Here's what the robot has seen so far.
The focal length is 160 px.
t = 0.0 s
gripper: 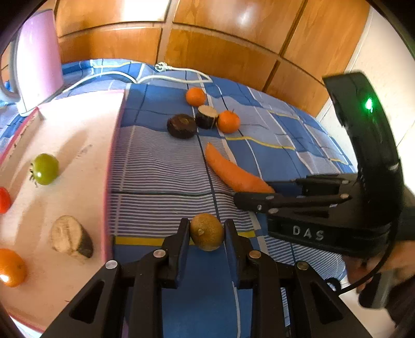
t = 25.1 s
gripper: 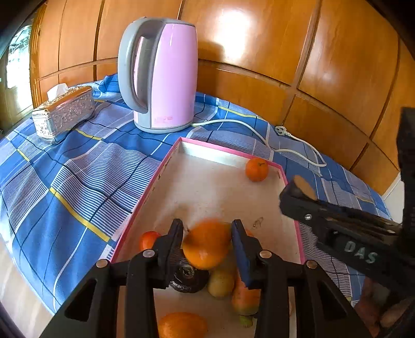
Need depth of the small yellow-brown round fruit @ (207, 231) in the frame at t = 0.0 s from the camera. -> 10.5 cm
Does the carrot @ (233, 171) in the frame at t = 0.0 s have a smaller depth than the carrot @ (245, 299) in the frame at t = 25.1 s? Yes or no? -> No
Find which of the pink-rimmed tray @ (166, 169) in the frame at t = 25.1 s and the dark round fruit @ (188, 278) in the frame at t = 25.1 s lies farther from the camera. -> The pink-rimmed tray
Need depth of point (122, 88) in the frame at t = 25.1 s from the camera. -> 19.5 cm
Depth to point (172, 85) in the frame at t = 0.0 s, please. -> 29.3 cm
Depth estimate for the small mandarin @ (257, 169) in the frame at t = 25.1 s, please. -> 23.6 cm
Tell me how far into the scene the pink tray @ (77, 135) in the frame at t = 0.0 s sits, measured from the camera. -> 15.4 cm
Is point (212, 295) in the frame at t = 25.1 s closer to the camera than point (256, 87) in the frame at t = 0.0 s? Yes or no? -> Yes
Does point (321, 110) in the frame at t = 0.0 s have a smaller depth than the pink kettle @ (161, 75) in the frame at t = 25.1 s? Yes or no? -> No
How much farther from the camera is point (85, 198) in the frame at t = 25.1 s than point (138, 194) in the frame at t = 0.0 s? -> 2.7 cm
